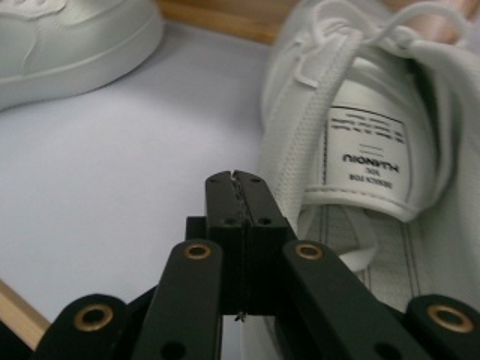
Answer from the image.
Would you mind estimating how wide the printed tongue label at (368, 156) is? No need to be exact. Tell me briefly. I'd estimate 4 cm.
